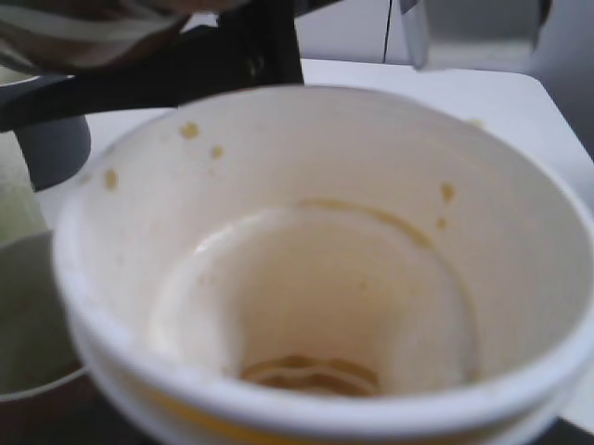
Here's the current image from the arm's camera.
Input: What is the distance between the camera and the surface at [35, 349]? Round it.
Output: 20cm
Input: Let me know the depth of the surface at [119, 117]. Round it.
Output: 45cm
Input: i need the depth for the surface at [62, 189]
Round it.
Output: 36cm
Input: Report the point-to-point distance between the surface at [90, 146] and the surface at [35, 349]. Round it.
Output: 24cm
Input: Which of these is closer to the viewer: the surface at [83, 128] or the surface at [520, 98]?
Output: the surface at [83, 128]
Input: Camera distance of the surface at [90, 146]? Round it.
Output: 40cm
